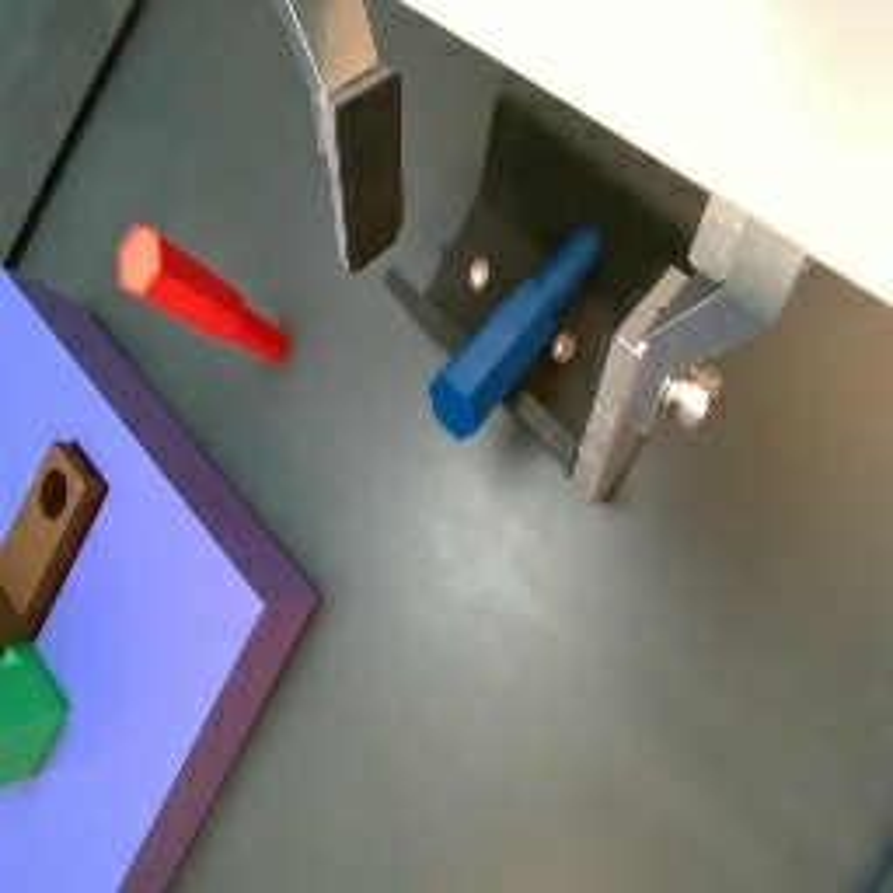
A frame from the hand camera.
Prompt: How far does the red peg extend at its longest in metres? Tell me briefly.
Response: 0.098 meters.

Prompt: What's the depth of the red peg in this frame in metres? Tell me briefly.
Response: Somewhere near 0.217 meters.

